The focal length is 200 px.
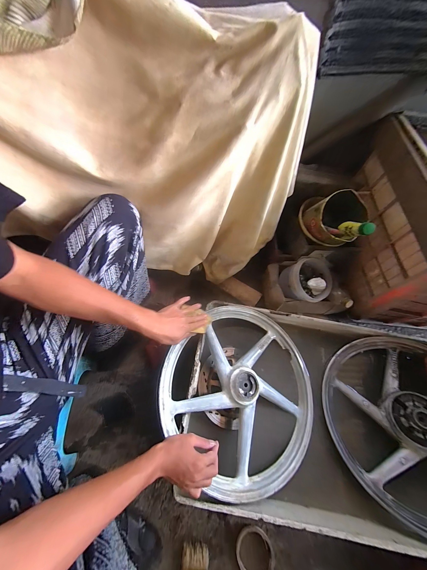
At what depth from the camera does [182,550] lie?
17.49 inches

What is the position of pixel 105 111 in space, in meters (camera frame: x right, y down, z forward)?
(-0.217, -0.347, 0.393)

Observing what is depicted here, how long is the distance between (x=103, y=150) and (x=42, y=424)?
554mm

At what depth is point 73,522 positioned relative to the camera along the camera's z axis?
0.235 metres

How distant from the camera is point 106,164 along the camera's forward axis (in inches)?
16.38

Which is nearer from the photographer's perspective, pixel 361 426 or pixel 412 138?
pixel 412 138

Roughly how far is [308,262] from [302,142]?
35.1 cm

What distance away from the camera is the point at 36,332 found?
1.281ft

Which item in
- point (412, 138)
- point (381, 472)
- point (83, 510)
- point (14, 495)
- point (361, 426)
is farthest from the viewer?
point (361, 426)

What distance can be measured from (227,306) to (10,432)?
514 millimetres

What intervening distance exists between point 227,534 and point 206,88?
3.205 ft

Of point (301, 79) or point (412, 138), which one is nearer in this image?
point (301, 79)

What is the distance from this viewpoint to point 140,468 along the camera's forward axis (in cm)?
33.3

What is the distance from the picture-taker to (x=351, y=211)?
0.634 metres

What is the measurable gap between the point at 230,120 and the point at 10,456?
27.74 inches

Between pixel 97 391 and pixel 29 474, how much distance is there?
0.297 metres

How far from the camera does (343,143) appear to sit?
0.729 m

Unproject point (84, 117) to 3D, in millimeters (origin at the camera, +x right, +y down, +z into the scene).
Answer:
(-250, -326, 382)

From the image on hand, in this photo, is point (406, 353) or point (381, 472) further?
point (406, 353)

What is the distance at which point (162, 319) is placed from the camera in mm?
439

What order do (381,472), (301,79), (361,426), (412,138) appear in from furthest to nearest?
(361,426)
(412,138)
(381,472)
(301,79)

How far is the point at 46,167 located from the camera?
406mm

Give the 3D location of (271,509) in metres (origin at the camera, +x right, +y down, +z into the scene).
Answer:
(0.125, 0.488, 0.426)
